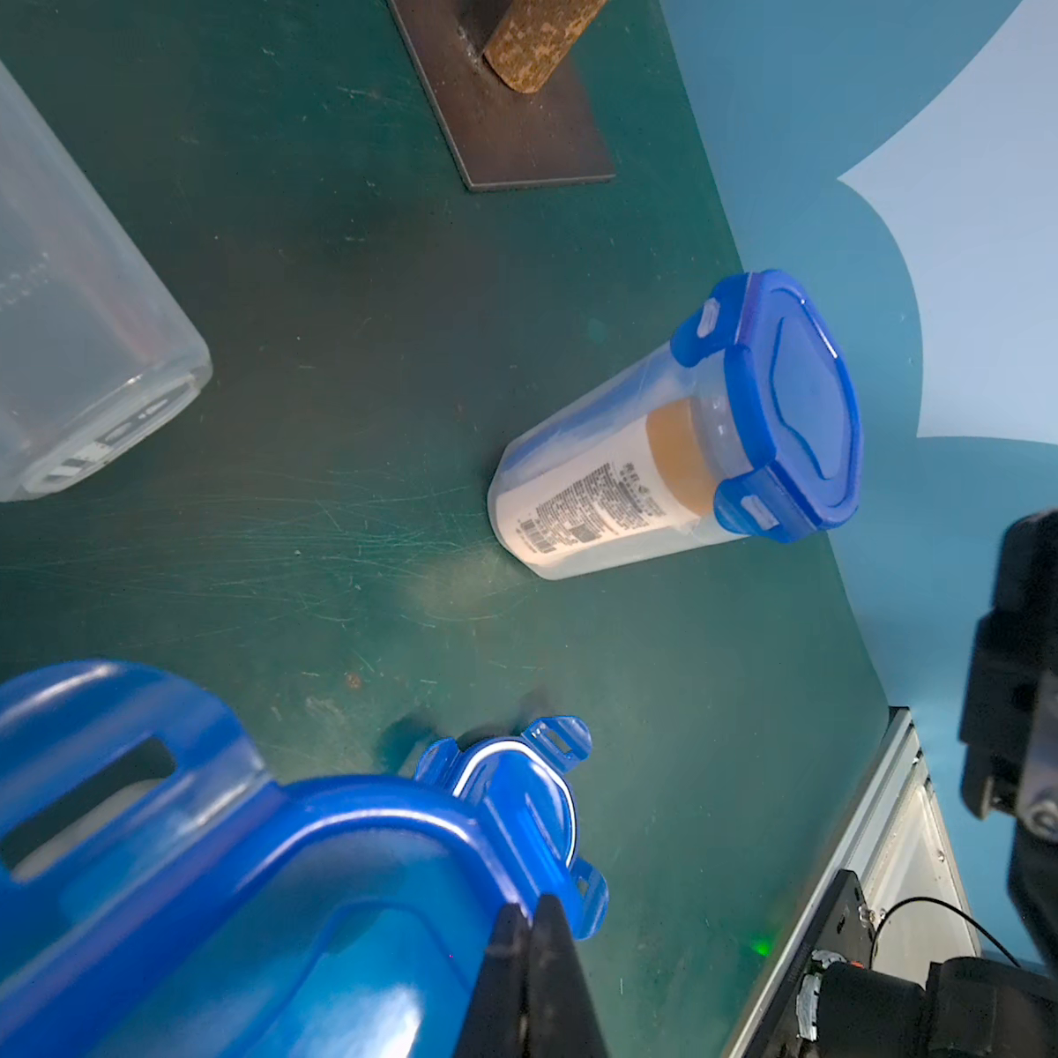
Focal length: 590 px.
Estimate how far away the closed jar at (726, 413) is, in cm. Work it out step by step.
Real size ~ 14.0 cm
Edge pixels: (505, 449), (854, 393)
Size in the image = sqrt((854 - 505)**2 + (449 - 393)**2) = 353 px
Depth = focal length * real size / size in the image = 590 * 14.0 / 353 = 23.4 cm
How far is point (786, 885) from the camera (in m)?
0.386
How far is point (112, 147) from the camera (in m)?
0.192
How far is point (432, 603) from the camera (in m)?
0.246
